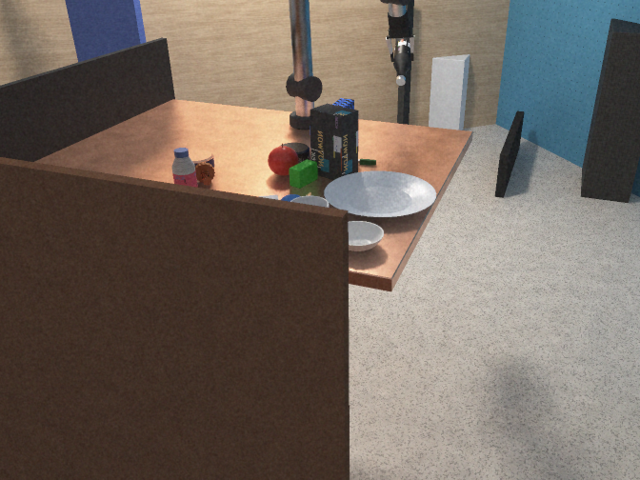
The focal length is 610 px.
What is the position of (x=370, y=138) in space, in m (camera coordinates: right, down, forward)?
(0.145, -0.290, 1.723)

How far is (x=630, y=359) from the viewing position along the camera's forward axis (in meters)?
2.203

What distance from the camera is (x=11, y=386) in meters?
1.172

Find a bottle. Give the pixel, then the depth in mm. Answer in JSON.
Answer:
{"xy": [402, 59], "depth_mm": 2025}

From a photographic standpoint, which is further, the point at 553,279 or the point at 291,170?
the point at 553,279

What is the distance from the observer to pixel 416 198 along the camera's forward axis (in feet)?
4.405

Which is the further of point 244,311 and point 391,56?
point 391,56

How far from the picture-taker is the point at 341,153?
1.412 metres

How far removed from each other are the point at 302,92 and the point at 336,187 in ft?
1.565

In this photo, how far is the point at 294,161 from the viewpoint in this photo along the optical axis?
1464mm

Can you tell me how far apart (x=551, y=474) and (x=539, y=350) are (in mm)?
594

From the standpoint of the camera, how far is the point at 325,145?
1.435m

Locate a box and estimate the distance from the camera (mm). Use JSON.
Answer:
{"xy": [334, 140], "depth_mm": 1409}

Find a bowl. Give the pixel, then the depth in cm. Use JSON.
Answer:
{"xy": [364, 235], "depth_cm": 119.9}

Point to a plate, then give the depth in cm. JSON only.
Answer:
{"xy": [380, 193], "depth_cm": 137.8}

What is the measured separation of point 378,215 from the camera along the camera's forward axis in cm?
125.5

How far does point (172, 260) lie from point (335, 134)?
65.0 centimetres

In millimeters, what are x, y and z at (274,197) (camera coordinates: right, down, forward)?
(-101, -96, 1373)

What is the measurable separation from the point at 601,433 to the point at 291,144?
4.419ft

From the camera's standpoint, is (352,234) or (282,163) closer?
(352,234)

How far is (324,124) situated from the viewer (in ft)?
4.631
